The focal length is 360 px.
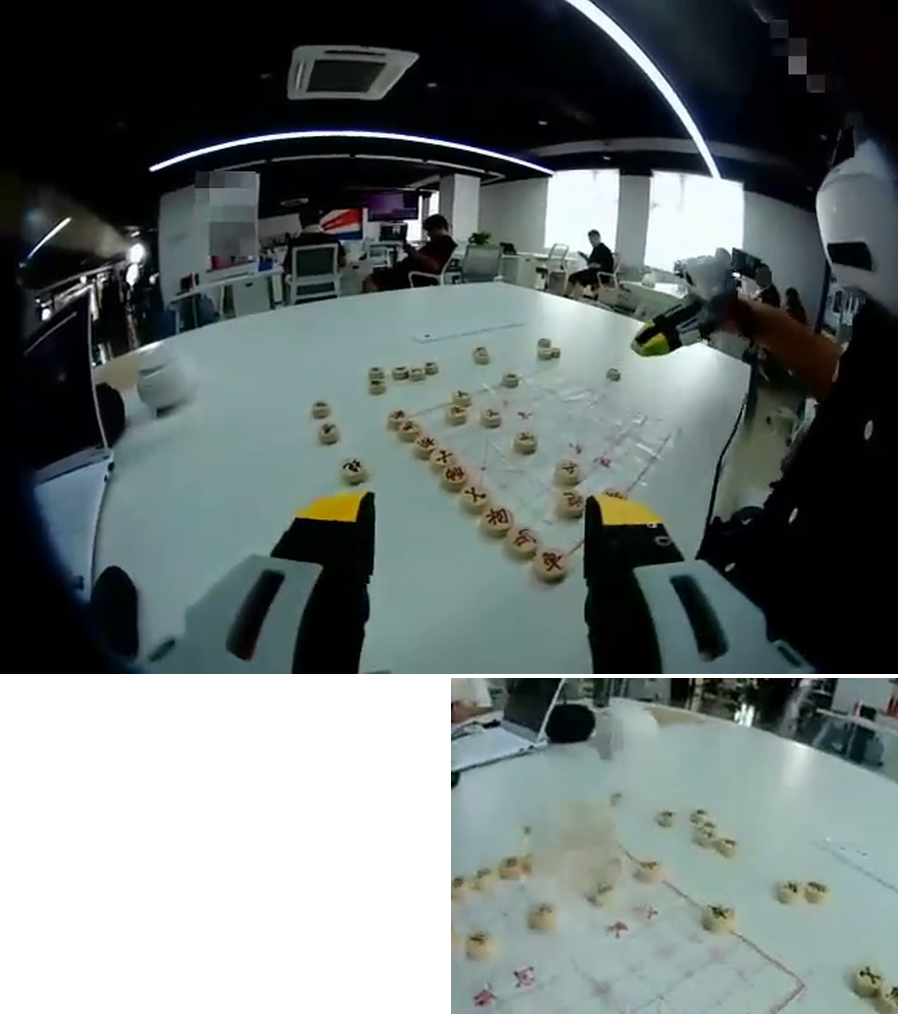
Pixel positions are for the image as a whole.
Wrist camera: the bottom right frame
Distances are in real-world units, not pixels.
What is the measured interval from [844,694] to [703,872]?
5.102 metres

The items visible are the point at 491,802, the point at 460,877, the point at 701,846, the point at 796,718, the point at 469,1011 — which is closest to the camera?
the point at 469,1011

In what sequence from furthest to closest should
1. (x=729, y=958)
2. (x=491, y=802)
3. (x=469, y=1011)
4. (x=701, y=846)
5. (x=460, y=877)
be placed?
(x=491, y=802) → (x=701, y=846) → (x=460, y=877) → (x=729, y=958) → (x=469, y=1011)

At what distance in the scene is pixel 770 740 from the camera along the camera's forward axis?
106.7 cm

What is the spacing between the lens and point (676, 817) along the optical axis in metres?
0.489

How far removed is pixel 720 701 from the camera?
5339mm

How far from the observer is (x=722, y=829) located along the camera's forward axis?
1.541 feet

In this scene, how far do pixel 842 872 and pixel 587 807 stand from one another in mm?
351

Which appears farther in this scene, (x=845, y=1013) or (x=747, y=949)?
(x=747, y=949)

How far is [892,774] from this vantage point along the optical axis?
2.687 meters

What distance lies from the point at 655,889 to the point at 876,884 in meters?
0.261

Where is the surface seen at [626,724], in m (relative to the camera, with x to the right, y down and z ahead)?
(-0.110, -0.265, 0.758)

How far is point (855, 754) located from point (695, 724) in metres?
3.600

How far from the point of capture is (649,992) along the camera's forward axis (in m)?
0.237

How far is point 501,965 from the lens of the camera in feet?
0.808

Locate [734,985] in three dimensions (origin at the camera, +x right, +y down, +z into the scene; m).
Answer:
(0.042, 0.101, 0.245)

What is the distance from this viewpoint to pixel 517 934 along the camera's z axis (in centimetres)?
27.8

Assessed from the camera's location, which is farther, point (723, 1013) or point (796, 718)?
point (796, 718)

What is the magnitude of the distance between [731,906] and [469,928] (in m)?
0.242

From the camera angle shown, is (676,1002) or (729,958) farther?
(729,958)

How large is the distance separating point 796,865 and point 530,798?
1.314 feet

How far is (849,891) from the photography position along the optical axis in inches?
14.33

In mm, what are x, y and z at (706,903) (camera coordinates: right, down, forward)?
(30, 53, 329)
